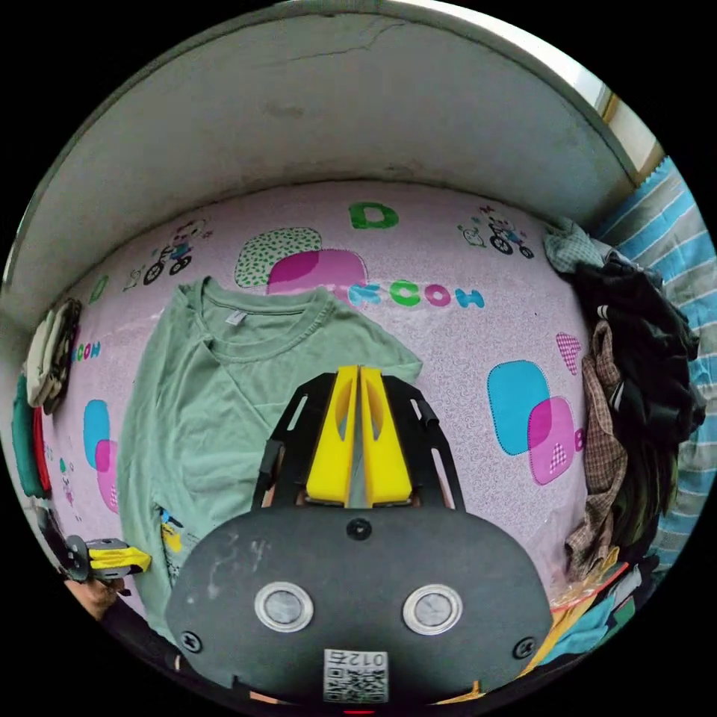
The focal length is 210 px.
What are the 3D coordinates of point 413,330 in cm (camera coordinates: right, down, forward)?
(7.0, -4.6, 27.2)

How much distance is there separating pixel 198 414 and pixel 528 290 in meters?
0.598

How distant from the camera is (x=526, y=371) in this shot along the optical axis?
27.3 cm

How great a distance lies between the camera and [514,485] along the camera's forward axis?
0.724ft

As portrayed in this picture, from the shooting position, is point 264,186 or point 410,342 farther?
point 264,186

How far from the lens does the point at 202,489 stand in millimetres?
191

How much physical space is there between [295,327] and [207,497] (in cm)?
24.8

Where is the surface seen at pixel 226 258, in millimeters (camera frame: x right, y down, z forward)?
(-231, -184, 292)

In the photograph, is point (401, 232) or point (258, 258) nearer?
point (258, 258)

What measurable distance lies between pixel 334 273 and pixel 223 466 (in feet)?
0.976

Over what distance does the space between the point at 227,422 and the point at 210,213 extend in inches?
18.51

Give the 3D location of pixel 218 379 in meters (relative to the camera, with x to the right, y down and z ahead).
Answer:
(-0.182, 0.019, 0.233)

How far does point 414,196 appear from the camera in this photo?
37.9cm

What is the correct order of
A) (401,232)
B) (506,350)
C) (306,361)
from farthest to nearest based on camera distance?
(401,232) → (506,350) → (306,361)

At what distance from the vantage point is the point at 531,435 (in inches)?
9.59

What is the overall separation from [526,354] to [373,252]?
30.3 centimetres

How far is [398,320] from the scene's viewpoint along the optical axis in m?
0.274

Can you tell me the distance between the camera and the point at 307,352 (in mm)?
249

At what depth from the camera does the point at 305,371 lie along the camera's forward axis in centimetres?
24.3

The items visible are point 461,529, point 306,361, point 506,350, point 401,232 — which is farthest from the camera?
point 401,232

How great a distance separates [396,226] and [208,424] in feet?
1.431

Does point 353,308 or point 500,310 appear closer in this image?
point 353,308

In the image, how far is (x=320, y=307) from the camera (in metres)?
0.254
